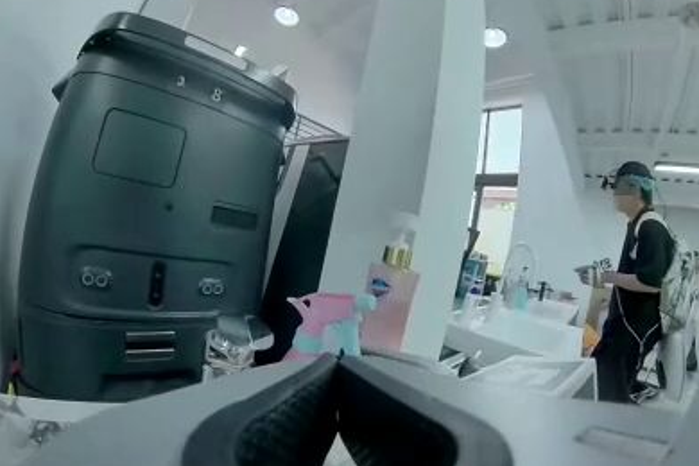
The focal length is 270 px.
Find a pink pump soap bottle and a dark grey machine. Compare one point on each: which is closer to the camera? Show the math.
Pink pump soap bottle: at (393, 284), depth ≈ 33.4 cm
Dark grey machine: at (155, 189), depth ≈ 45.5 cm
Depths: 33.4 < 45.5
Answer: pink pump soap bottle
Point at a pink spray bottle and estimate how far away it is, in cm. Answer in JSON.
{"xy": [330, 318], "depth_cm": 24.0}
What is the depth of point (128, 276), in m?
0.436
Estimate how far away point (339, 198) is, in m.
0.637
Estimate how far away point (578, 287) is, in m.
3.745
